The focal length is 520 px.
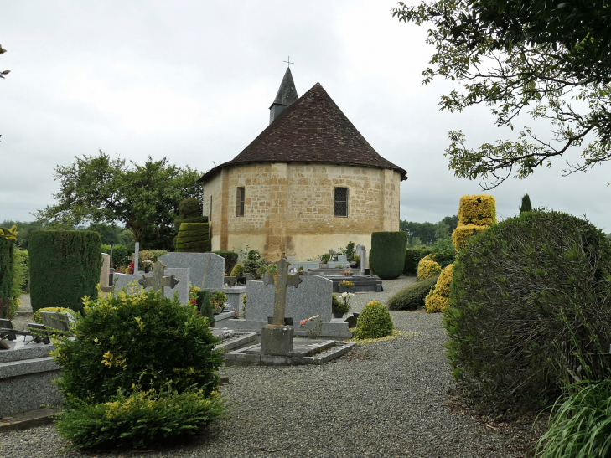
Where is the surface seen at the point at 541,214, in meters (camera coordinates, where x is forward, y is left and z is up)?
(5.14, -2.35, 0.14)

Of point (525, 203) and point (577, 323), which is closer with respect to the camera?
point (577, 323)

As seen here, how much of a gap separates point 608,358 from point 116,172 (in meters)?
37.8

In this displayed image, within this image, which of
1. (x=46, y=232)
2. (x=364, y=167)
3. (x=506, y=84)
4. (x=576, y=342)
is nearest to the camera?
(x=576, y=342)

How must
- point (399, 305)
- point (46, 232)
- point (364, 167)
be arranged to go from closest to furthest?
point (46, 232)
point (399, 305)
point (364, 167)

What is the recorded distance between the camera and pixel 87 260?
34.9 ft

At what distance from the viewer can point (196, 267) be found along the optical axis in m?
12.8

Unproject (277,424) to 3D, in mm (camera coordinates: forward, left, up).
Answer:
(4602, 246, -1740)

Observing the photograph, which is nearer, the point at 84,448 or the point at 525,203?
the point at 84,448

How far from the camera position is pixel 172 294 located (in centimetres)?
895

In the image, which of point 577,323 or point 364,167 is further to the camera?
point 364,167

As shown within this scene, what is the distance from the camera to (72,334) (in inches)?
213

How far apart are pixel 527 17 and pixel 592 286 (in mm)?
2302

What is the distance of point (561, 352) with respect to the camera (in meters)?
4.02

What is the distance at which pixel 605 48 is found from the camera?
4.09m

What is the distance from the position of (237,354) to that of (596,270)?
5.14 m

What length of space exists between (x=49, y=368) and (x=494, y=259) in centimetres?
458

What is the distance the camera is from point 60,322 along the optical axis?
566cm

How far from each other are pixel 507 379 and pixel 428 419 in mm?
781

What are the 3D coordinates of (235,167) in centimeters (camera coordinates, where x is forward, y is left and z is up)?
(2636, 355, 312)

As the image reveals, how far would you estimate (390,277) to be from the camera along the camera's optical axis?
22763mm

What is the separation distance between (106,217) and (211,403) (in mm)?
35885

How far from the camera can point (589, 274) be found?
13.6 feet
